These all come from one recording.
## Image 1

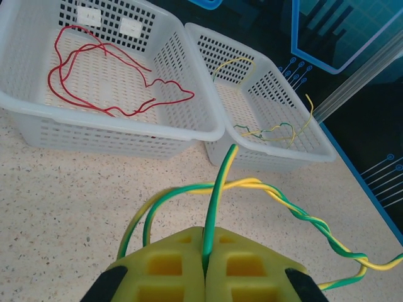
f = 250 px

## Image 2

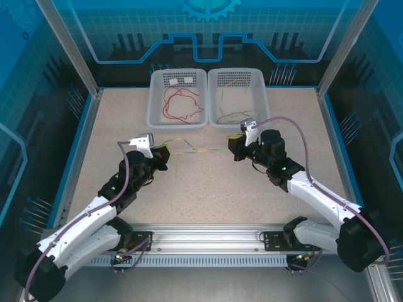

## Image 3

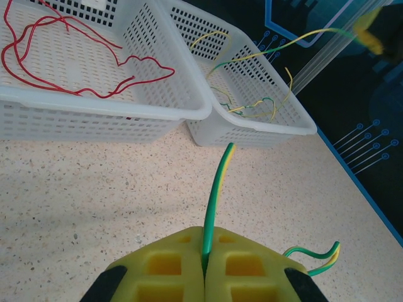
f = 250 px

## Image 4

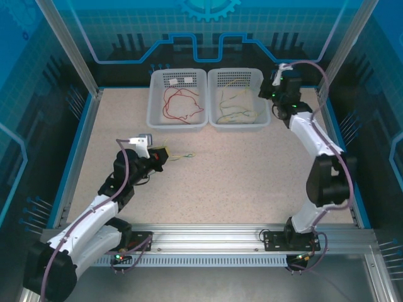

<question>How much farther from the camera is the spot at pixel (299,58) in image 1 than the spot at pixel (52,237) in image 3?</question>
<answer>457 mm</answer>
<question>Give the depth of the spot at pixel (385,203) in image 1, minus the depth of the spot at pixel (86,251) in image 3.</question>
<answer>450 mm</answer>
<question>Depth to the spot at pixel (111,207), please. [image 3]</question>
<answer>about 275 mm</answer>
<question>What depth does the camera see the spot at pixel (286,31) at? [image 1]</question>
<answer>about 609 mm</answer>
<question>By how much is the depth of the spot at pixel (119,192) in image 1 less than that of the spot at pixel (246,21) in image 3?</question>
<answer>301 mm</answer>
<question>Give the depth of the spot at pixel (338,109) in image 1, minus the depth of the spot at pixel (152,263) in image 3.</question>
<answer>771 mm</answer>
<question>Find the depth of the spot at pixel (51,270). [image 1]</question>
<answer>about 232 mm</answer>
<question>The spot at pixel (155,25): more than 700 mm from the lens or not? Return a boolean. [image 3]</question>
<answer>false</answer>
